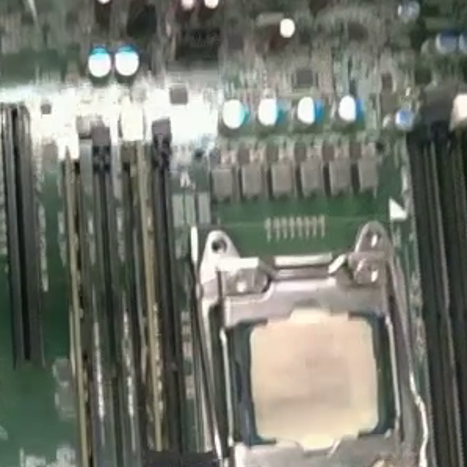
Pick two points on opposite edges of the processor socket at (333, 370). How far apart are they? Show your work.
Actual span: about 7.6 cm
Edges: (197, 376), (413, 368)
Apparent span = sqrt((413 - 197)^2 + (376 - 368)^2) = 216 px
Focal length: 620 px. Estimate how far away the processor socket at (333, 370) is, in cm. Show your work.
Distance = focal length * actual span / apparent span = 620 * 7.6 / 216 = 21.8 cm
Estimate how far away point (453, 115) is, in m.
0.210
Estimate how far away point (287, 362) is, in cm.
21.1
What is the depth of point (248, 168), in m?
0.214
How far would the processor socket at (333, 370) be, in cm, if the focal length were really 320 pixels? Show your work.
Distance = focal length * actual span / apparent span = 320 * 7.6 / 216 = 11.3 cm
